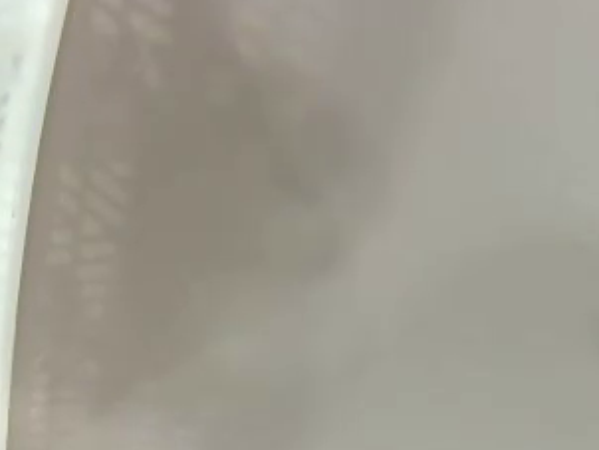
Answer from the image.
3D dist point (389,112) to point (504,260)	8.1 centimeters
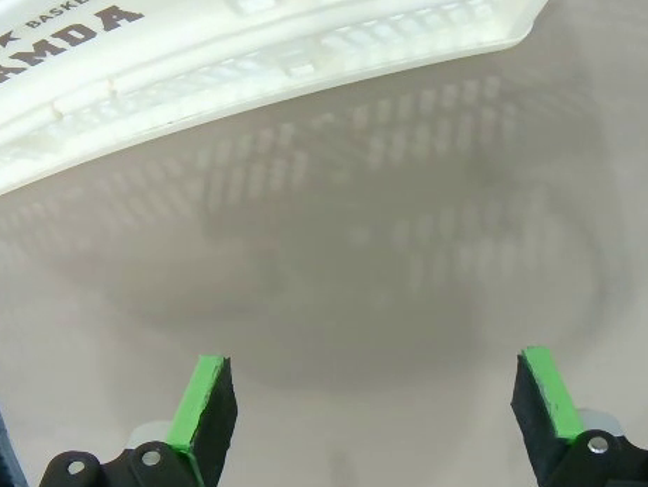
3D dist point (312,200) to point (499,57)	11.9 centimeters
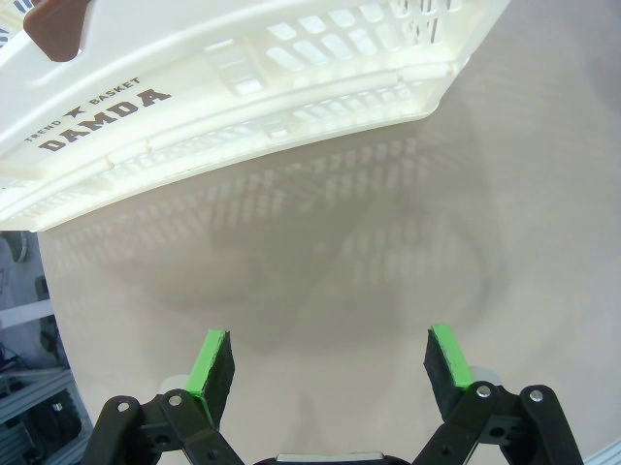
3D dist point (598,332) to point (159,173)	38.8 centimeters
